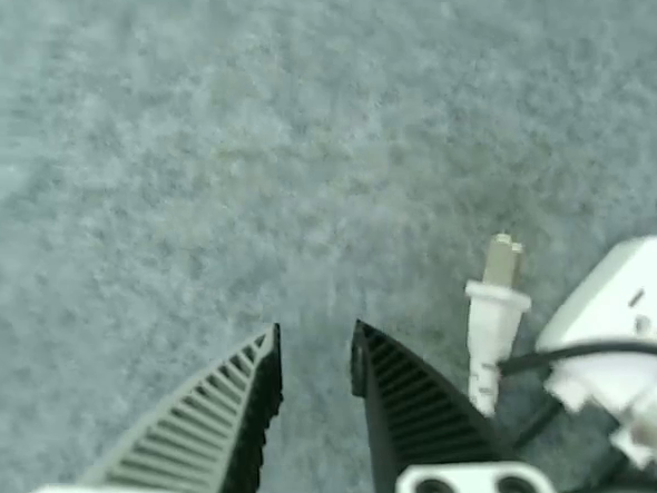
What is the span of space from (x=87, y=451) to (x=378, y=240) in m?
0.098

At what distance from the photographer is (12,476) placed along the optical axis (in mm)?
129

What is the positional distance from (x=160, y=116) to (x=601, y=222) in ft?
0.473

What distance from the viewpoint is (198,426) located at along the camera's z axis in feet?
0.291

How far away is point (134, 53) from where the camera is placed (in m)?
0.153

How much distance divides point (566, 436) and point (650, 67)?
0.431 feet

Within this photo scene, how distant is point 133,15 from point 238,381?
0.388 feet

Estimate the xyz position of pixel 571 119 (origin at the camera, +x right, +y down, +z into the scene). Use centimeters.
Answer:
(8.2, -4.3, 17.3)

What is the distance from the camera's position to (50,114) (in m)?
0.146

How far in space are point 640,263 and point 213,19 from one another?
0.145 meters

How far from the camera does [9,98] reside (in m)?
0.145

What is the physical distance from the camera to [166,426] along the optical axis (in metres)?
0.089

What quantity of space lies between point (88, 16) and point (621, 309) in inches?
6.95

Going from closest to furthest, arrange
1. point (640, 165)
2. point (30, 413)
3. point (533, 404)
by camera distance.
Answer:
point (30, 413) → point (533, 404) → point (640, 165)

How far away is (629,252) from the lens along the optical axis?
5.75 inches

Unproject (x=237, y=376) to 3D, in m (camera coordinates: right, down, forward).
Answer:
(-0.018, 0.027, 0.103)

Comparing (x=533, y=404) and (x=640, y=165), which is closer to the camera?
(x=533, y=404)

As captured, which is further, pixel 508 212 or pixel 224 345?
pixel 508 212

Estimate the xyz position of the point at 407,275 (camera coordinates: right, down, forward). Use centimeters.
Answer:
(2.4, 0.9, 15.4)

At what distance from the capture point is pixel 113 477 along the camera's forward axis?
0.253 ft

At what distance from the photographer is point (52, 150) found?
0.473 feet

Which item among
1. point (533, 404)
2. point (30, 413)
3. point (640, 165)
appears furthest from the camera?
point (640, 165)
